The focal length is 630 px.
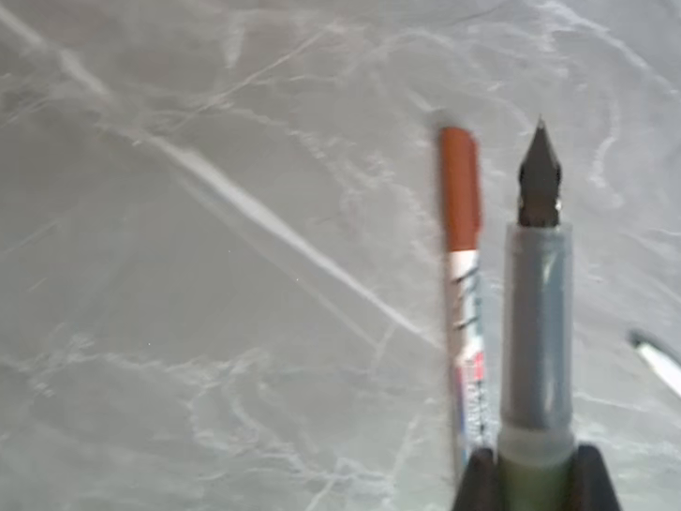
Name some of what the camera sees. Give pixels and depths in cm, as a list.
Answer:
- sage-green pen (536, 333): 8.8 cm

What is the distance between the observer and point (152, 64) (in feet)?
0.769

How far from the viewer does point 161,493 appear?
231 mm

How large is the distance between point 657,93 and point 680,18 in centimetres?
3.7

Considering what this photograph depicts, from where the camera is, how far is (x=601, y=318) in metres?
0.233

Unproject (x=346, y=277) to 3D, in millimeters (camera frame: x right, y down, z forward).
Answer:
(4, 6, 233)

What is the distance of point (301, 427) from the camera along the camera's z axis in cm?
23.1

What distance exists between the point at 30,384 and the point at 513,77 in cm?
17.8

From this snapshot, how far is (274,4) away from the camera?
235 mm

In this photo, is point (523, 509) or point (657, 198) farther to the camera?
point (657, 198)

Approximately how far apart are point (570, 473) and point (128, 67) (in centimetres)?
19.8

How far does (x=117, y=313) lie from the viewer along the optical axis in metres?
0.232

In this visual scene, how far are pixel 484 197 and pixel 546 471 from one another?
0.156 metres

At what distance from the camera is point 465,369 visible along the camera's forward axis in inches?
8.77

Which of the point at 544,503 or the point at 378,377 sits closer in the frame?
the point at 544,503

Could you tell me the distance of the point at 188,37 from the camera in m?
0.235

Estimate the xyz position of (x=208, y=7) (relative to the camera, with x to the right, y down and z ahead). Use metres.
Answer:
(-0.045, -0.082, 0.235)
